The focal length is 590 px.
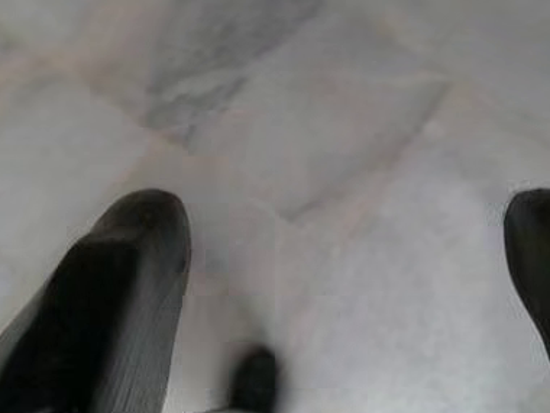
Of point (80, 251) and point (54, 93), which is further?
point (54, 93)

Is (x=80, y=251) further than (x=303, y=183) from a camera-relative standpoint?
No

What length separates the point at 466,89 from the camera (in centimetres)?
66.7

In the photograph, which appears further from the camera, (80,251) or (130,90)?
(130,90)

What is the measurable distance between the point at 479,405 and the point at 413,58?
0.39 meters

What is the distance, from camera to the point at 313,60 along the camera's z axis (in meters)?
0.69

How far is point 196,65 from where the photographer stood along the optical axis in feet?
2.31

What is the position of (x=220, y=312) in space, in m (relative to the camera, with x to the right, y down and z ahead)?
(-0.062, 0.120, 0.673)

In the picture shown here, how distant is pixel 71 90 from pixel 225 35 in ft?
0.67

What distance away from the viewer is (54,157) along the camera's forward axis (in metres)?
0.71

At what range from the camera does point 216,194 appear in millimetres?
684

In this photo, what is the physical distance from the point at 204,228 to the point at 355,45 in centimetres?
27.8

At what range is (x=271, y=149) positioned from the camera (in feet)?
2.23

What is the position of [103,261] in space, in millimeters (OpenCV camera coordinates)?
(-21, 7, 71)

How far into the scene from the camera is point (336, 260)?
66.4cm

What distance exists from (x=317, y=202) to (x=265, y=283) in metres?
0.11

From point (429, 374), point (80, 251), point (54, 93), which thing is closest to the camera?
point (80, 251)

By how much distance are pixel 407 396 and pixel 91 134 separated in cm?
47.4

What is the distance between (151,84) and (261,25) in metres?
0.15

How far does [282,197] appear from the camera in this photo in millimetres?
675

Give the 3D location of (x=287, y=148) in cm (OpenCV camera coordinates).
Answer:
(1.4, -6.7, 67.9)

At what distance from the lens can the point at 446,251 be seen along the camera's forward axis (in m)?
0.65

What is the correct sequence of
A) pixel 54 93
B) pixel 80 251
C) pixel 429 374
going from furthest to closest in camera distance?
pixel 54 93
pixel 429 374
pixel 80 251
